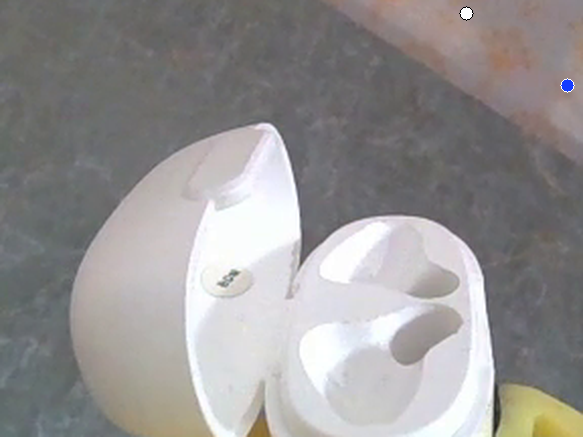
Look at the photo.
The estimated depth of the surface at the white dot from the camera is 31.4 inches.
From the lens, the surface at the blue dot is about 30.8 inches away.
